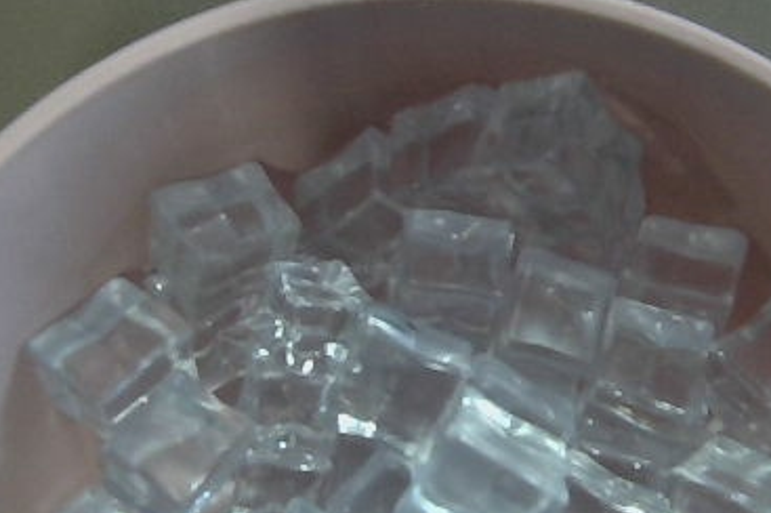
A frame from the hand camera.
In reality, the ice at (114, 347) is 2.9 cm wide.
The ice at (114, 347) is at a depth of 19.5 cm.
